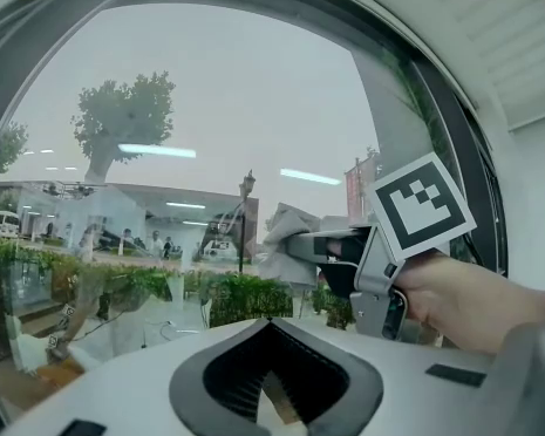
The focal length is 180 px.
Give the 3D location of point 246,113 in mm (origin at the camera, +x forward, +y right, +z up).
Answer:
(685, -103, 441)

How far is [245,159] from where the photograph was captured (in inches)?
26.33

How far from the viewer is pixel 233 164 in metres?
0.657

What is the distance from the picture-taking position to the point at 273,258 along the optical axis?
0.203 m

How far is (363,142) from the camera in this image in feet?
2.671

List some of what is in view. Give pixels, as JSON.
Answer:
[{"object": "lamp post", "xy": [247, 186]}, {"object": "tall tree", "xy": [123, 114]}]

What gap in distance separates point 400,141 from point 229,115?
2.923 ft

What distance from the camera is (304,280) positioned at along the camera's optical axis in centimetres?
19.2

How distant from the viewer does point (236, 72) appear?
0.692 meters

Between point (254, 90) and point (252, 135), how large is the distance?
0.236 metres

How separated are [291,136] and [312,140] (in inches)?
3.79

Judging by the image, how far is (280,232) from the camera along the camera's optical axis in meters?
0.196

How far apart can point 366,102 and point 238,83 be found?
0.672 meters

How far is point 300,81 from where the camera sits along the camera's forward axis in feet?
2.475

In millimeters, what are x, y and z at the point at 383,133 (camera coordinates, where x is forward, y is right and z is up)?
(818, 587, 458)
